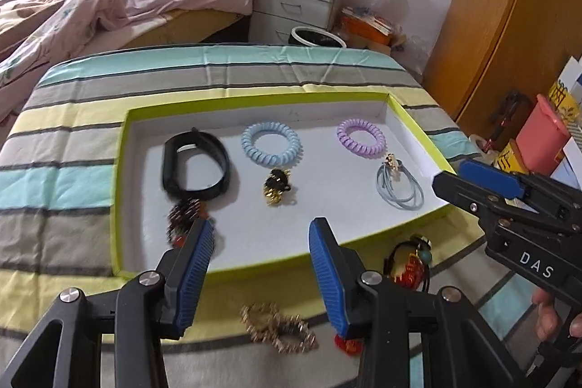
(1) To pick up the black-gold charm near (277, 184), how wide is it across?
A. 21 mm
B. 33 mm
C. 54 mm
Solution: A.
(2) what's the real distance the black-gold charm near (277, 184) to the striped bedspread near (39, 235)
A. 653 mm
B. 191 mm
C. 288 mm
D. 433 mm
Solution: B.
